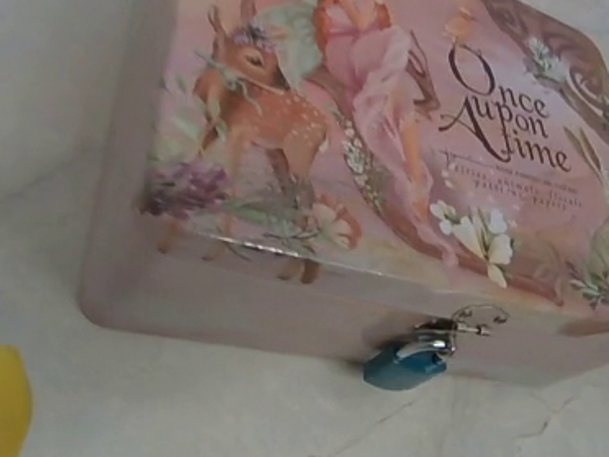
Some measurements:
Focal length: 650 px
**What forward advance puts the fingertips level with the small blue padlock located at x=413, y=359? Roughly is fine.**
11 cm

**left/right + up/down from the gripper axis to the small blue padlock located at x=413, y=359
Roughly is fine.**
right 3 cm and down 11 cm

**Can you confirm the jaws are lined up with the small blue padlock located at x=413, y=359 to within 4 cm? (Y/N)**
N

